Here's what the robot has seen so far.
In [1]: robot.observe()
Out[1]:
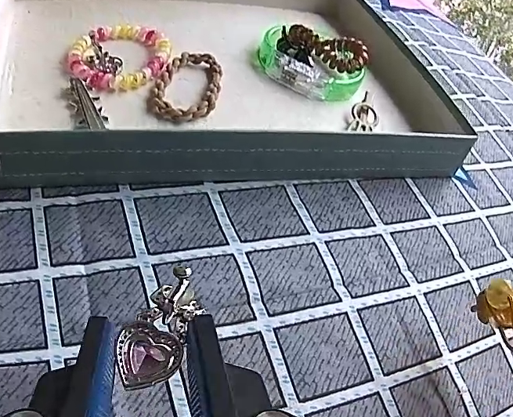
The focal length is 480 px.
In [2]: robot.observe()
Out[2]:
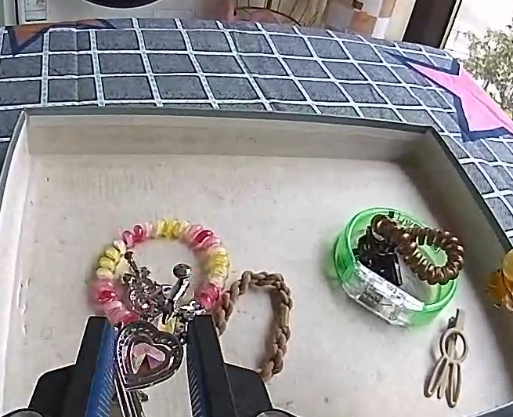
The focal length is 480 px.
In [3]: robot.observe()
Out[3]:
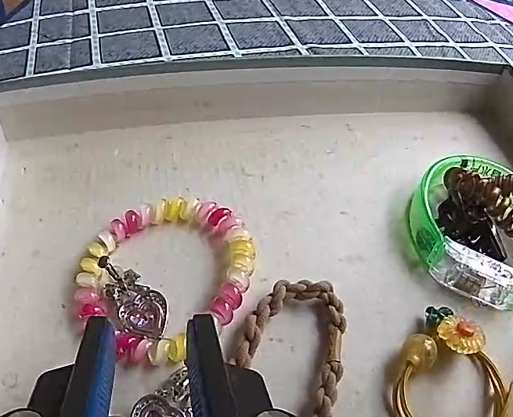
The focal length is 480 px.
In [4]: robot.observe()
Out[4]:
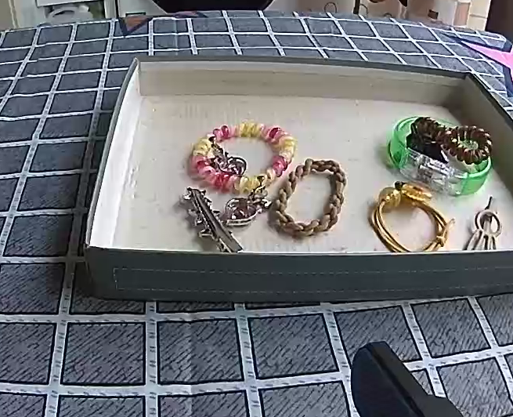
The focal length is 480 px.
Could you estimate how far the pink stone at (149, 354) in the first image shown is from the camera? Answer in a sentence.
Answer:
The pink stone at (149, 354) in the first image shown sits about 0.122 meters away.
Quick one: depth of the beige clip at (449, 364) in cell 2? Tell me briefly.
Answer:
The depth is 0.235 meters.
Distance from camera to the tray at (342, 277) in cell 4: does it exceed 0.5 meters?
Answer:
No
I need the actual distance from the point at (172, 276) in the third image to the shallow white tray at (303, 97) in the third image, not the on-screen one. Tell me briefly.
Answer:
They're about 0.116 meters apart.
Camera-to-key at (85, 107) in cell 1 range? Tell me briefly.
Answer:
Estimated at 0.245 meters.
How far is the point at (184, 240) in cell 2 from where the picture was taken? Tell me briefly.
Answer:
Depth: 0.254 meters.
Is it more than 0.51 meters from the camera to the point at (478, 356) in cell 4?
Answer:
No
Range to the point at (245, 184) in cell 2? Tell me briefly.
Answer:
Maybe 0.299 meters.
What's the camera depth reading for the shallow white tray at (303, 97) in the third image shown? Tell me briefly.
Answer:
0.239 meters or so.
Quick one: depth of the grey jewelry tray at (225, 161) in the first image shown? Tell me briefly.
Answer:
It's 0.232 meters away.
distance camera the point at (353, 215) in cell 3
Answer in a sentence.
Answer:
The camera is 0.205 meters from the point at (353, 215) in cell 3.
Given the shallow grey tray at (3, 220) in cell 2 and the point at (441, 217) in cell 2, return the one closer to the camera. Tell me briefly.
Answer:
The shallow grey tray at (3, 220) in cell 2 is closest.
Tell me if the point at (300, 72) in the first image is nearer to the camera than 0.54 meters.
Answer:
Yes
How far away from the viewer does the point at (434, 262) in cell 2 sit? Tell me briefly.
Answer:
0.278 meters.
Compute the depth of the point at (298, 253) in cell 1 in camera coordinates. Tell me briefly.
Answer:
That's 0.227 meters.
